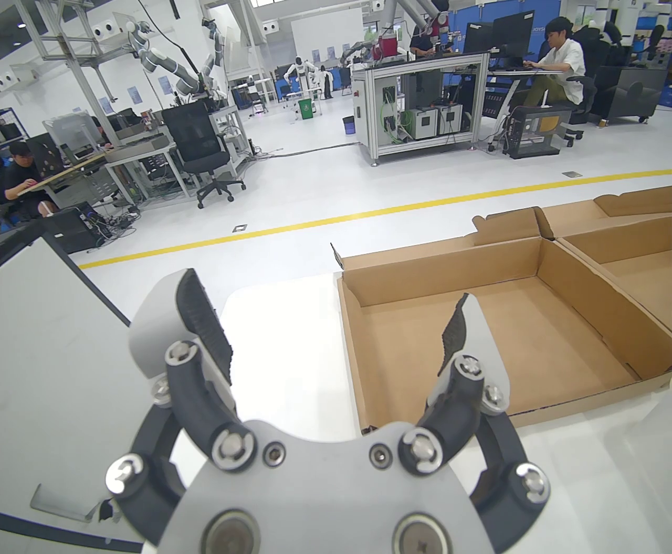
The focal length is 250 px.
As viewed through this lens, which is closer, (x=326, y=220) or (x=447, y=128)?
(x=326, y=220)

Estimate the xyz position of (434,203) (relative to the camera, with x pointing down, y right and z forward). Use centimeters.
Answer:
(-65.8, 90.6, 209.7)

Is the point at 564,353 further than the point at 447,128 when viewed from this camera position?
No

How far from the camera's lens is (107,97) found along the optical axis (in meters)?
3.37

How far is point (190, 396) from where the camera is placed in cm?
6.9

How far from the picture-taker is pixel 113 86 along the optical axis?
137.84 inches

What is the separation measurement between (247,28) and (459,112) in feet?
16.00

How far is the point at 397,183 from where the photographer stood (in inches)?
98.74

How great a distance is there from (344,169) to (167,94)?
3.12m

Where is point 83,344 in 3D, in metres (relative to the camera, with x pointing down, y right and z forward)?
(0.112, -0.431, 0.416)

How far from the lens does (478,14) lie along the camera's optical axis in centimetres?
293.0

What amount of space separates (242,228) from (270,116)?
504.1cm

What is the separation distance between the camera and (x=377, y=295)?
15.82 inches

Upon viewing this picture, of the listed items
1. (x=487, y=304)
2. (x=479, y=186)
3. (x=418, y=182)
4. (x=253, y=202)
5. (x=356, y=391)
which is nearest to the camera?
(x=356, y=391)

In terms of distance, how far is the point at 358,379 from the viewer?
0.798 feet

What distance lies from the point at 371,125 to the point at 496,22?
1.68 meters

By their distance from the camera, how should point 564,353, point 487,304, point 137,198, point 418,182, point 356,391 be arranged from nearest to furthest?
point 356,391 < point 564,353 < point 487,304 < point 418,182 < point 137,198

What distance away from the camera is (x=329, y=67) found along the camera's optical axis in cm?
541.5

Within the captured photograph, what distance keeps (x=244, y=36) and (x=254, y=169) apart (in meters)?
3.70

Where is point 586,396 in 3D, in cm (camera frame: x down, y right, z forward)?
(12.3, 27.6, 24.5)

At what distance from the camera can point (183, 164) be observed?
284.1cm

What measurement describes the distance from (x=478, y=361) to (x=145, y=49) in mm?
4021

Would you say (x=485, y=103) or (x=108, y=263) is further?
(x=485, y=103)
